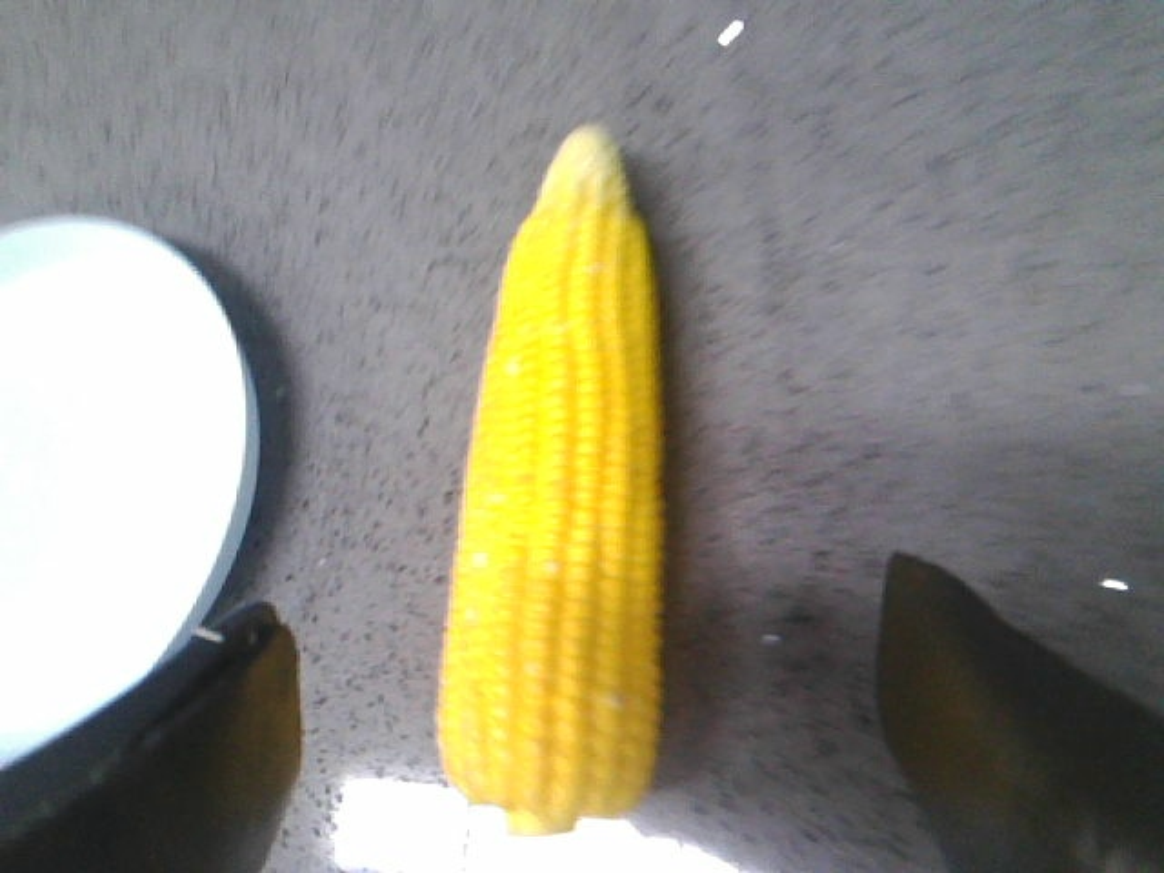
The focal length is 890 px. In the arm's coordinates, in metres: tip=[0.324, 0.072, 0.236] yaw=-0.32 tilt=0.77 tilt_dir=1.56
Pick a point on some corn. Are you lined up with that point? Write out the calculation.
Corn: at (561, 493)
Spot straight below the gripper: (733, 706)
Offset right in the picture ≈ -0.028 m
Offset up in the picture ≈ 0.044 m
Picture right, in the arm's axes = (cos(yaw), sin(yaw)) = (cos(-0.32), sin(-0.32)) = (0.949, -0.315)
Picture up, in the arm's axes = (-sin(yaw), cos(yaw)) = (0.315, 0.949)
Move = offset right · picture right + offset up · picture up = -0.028 · (0.949, -0.315) + 0.044 · (0.315, 0.949) = (-0.013, 0.051) m
Target = tip + move = (0.324, 0.072) + (-0.013, 0.051) = (0.311, 0.123) m
Distance to move = √((-0.013)² + 0.051²) = 0.053 m
Lined up (within 0.02 m)? 0.053 ≥ 0.02, so no
